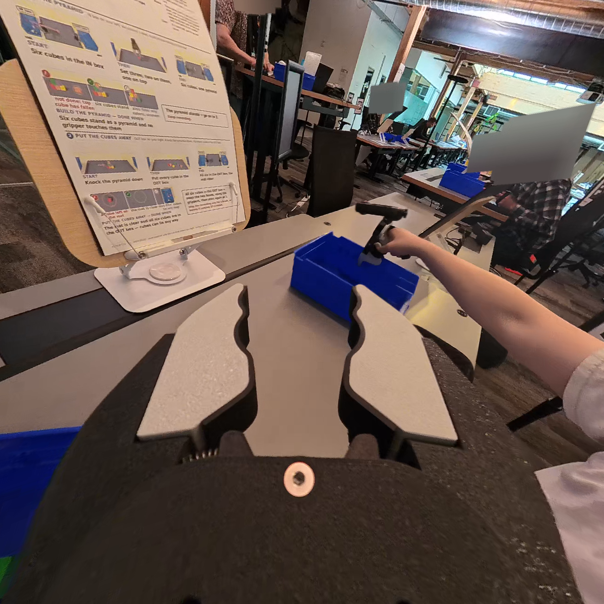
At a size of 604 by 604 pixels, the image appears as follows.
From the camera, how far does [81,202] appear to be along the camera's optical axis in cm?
33.0

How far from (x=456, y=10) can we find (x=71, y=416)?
689.1cm

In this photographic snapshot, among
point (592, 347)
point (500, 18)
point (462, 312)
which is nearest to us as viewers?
point (592, 347)

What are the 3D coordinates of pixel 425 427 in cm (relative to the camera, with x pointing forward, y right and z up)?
(6.3, 3.1, -3.1)

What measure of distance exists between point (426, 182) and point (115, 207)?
6.635ft

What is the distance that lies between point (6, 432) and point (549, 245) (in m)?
2.562

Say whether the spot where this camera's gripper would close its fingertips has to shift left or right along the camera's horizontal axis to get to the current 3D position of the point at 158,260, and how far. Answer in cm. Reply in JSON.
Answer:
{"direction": "left", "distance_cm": 33.5}

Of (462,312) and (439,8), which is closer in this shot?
(462,312)

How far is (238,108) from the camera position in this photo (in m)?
2.342

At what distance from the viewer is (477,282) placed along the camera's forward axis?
494 millimetres

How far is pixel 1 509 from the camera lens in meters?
0.257

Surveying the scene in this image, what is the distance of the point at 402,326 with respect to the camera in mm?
98

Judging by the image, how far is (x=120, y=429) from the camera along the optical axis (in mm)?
61

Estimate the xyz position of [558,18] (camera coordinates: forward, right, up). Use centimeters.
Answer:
(364.0, 368.9, 406.9)

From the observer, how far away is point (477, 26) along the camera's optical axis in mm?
4425

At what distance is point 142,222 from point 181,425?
42.5 centimetres

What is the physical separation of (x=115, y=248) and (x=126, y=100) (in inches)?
7.86

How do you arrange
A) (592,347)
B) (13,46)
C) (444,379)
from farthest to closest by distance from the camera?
(592,347), (13,46), (444,379)

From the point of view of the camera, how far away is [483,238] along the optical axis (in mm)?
1494

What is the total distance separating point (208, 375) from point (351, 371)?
4.3cm

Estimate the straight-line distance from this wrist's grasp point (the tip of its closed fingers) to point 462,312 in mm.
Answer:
832

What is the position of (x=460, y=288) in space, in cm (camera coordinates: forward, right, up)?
(51.7, 32.3, 2.7)

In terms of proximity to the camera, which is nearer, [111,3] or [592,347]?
[111,3]

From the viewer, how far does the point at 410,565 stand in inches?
1.56

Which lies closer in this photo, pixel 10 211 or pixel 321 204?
pixel 321 204

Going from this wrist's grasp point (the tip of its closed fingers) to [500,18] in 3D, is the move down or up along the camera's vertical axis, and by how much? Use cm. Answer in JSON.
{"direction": "up", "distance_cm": 444.2}

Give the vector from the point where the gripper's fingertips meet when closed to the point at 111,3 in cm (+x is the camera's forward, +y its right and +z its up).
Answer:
(17.9, -24.2, 37.3)
